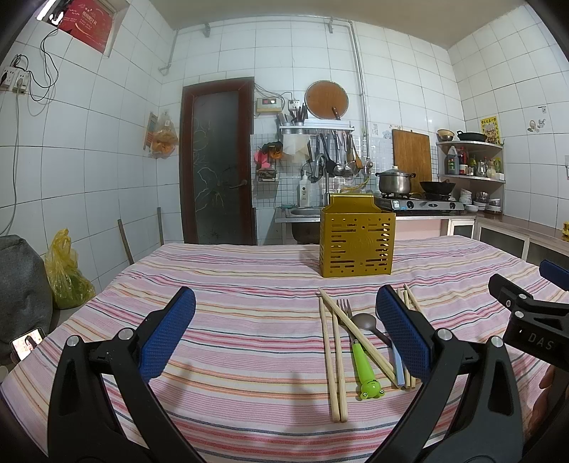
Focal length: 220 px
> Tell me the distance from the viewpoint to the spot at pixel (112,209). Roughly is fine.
111 cm
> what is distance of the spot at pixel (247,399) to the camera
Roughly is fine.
15 cm
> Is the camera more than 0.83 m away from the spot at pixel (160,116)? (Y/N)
Y
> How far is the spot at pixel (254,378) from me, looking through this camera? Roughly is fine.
18 cm
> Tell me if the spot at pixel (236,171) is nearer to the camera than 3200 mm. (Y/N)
Y
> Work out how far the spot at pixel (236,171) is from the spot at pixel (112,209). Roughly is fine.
101 cm
